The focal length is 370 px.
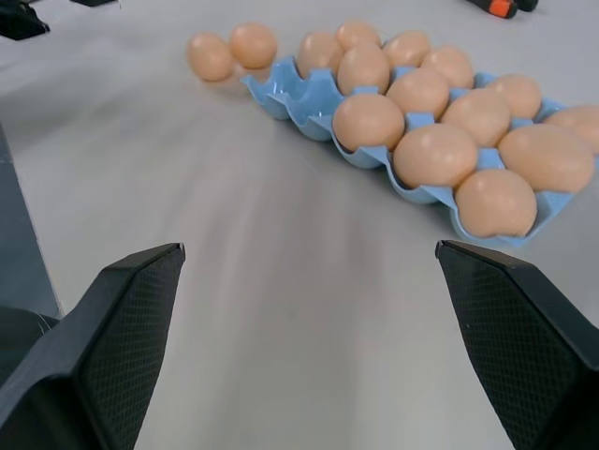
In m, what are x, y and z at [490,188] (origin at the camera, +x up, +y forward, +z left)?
(0.018, 0.189, -0.101)

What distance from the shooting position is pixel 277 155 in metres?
0.278

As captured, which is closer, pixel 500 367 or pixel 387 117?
pixel 500 367

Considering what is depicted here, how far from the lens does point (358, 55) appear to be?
27.5 centimetres

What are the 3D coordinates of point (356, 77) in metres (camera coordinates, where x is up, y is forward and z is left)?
(0.109, 0.272, -0.045)

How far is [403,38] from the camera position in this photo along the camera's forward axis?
299mm

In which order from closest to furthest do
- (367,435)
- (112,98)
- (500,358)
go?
(500,358) → (367,435) → (112,98)

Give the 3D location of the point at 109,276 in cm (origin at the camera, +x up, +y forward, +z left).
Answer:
(-1.0, 7.1, 3.6)

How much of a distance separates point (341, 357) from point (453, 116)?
16.6 cm

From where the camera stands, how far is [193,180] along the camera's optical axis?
0.861 ft

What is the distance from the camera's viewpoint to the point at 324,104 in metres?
0.287

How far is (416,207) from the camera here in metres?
0.238

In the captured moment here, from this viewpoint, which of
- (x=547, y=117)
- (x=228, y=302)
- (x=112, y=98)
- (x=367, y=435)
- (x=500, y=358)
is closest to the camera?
(x=500, y=358)

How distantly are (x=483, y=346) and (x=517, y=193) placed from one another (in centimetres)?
13.7

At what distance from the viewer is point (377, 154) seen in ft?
0.736

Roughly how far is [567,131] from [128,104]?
0.338 metres

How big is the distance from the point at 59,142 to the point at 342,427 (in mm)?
304

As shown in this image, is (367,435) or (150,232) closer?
(367,435)

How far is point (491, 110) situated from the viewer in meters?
0.229

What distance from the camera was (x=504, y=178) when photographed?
191 millimetres

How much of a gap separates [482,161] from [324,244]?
104 mm

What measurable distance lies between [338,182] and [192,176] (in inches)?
4.10

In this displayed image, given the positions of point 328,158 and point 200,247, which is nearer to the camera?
point 200,247
